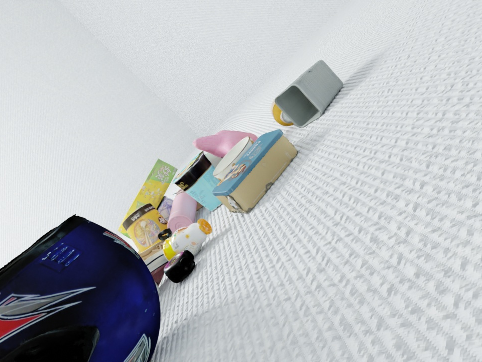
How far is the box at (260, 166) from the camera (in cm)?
88.4
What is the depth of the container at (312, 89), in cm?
101.1
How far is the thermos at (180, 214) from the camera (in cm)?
119.8
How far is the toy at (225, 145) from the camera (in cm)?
113.4
